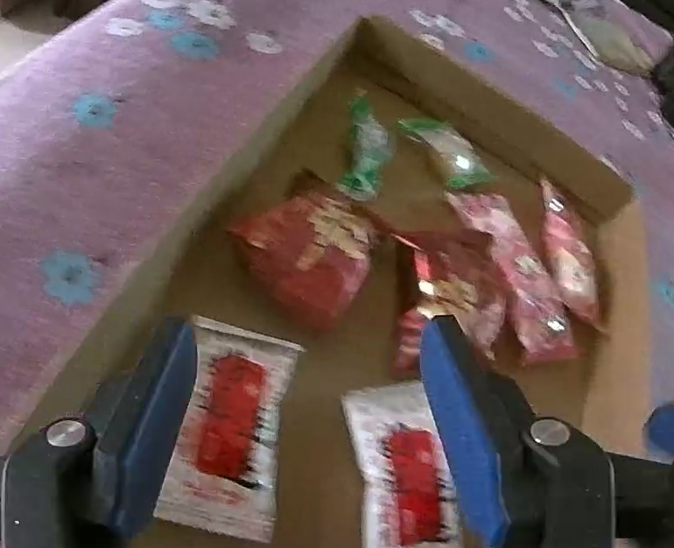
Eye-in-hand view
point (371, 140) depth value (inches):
9.7
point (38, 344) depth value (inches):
6.3
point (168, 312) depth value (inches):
7.2
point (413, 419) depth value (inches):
7.4
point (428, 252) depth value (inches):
8.7
